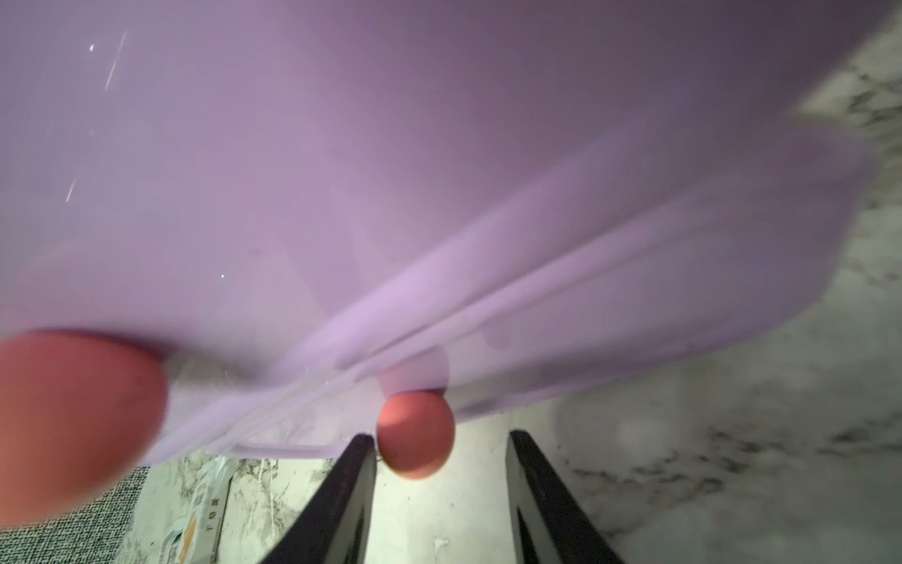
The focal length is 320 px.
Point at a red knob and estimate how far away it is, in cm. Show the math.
Position in the image: (414, 431)
Endpoints: (378, 443), (455, 426)
Apparent size = √((455 - 378)² + (443 - 426)²) = 79 px
True size ≈ 2.2 cm
Distance = focal length · true size / apparent size = 320 · 2.2 / 79 = 8.9 cm
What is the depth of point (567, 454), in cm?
10.4
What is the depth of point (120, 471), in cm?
5.5
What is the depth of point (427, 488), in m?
0.134
